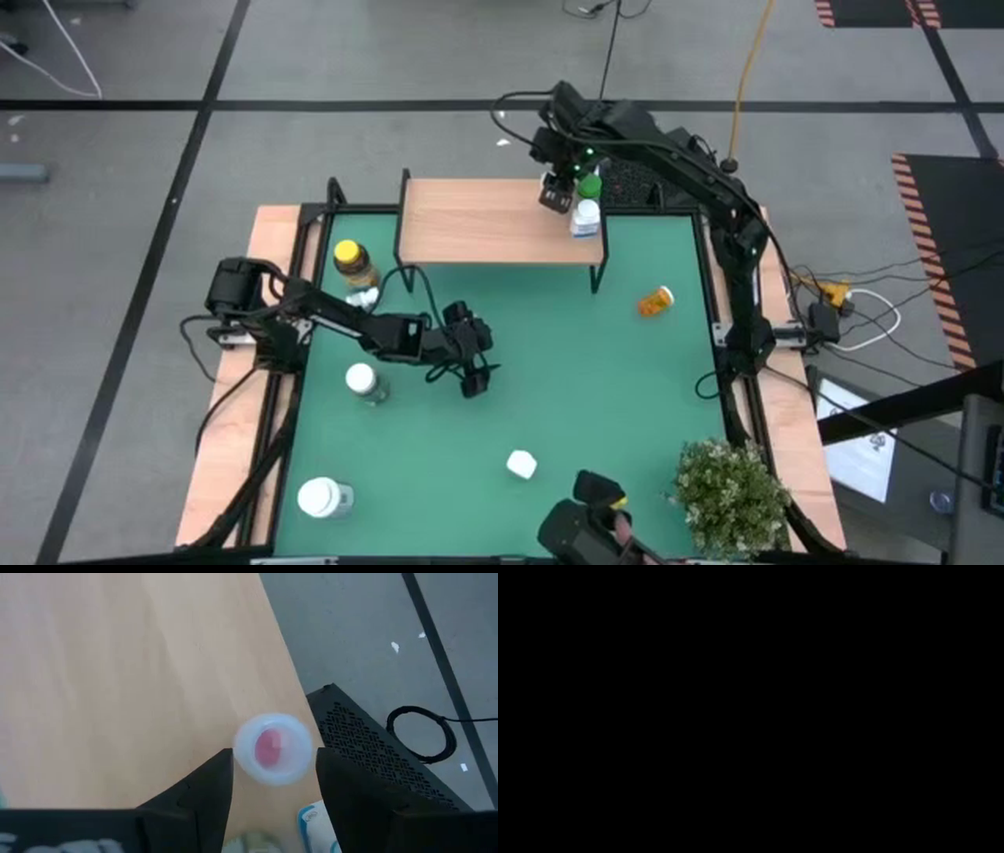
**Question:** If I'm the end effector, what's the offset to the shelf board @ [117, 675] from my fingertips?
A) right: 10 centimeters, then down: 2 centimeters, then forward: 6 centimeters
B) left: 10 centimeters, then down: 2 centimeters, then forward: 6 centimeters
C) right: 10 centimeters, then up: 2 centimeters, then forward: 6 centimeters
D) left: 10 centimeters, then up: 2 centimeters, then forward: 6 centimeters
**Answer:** D) left: 10 centimeters, then up: 2 centimeters, then forward: 6 centimeters

